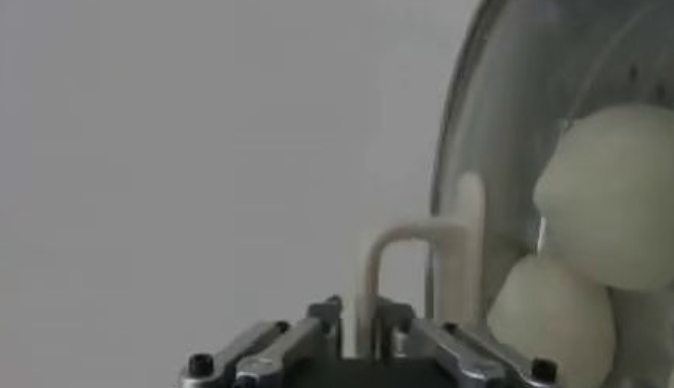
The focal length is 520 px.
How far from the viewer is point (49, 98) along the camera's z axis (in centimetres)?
49.3

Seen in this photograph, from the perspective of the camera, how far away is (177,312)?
510mm

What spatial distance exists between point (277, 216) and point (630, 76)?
344 mm

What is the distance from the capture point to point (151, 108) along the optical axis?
0.499 m

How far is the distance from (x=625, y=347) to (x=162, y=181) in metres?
0.410

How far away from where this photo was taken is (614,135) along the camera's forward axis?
0.674ft

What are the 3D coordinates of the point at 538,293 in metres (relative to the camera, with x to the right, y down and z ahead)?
(0.101, 0.050, 0.260)

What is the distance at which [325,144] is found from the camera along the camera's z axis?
1.660 feet

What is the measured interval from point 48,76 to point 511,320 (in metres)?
0.464

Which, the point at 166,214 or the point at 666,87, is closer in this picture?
the point at 666,87

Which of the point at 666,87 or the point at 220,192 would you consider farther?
the point at 220,192

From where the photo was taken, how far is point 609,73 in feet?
0.796

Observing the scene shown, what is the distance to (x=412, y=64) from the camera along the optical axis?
19.70 inches

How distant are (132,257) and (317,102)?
9.25 inches

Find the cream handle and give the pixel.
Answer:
[459,268]

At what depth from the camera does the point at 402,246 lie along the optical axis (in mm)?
513

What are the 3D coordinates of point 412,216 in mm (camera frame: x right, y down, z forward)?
(74, 22, 512)
